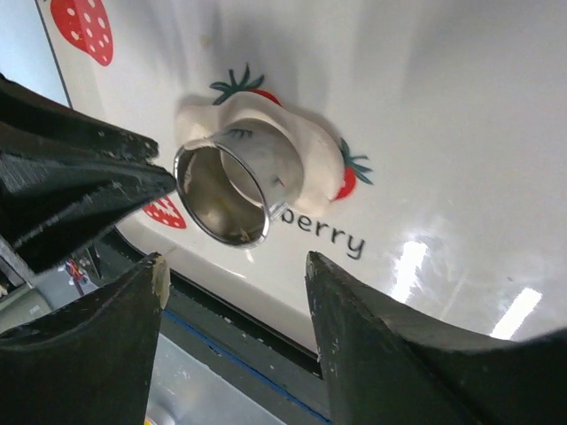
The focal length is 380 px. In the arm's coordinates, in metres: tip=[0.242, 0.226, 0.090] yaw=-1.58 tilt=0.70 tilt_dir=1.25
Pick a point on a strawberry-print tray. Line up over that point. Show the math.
Strawberry-print tray: at (456, 88)
Spot straight below the gripper: (320, 182)
Offset right in the picture ≈ 0.043 m
Offset up in the picture ≈ 0.057 m
Picture right, in the arm's axes = (cos(yaw), sin(yaw)) = (cos(-1.58), sin(-1.58)) = (-0.009, -1.000)
Picture up, in the arm's axes = (-sin(yaw), cos(yaw)) = (1.000, -0.009)
Move = offset right * picture right + offset up * picture up = 0.043 * (-0.009, -1.000) + 0.057 * (1.000, -0.009) = (0.057, -0.044) m
Target = tip + move = (0.242, 0.226) + (0.057, -0.044) = (0.299, 0.182) m
Length of the move = sqrt(0.057^2 + (-0.044)^2) = 0.072 m
Lined up before the move (within 0.02 m)? 0.072 >= 0.02, so no
